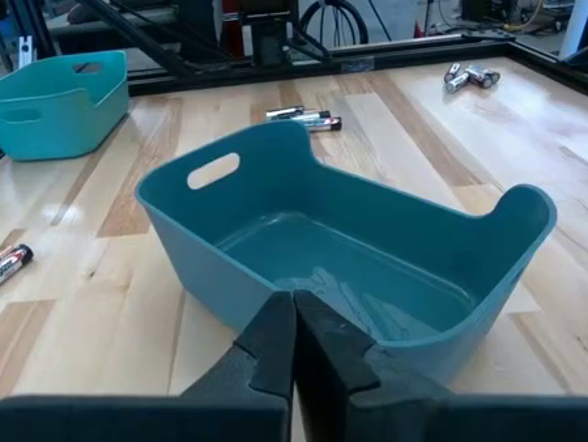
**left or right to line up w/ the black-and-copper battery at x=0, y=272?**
Left, that's it.

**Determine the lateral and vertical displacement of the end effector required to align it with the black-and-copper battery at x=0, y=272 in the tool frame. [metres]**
It's 0.200m left and 0.082m down in the gripper's frame.

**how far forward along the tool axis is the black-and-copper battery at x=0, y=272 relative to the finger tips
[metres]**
Roughly 0.197m ahead of the tips.

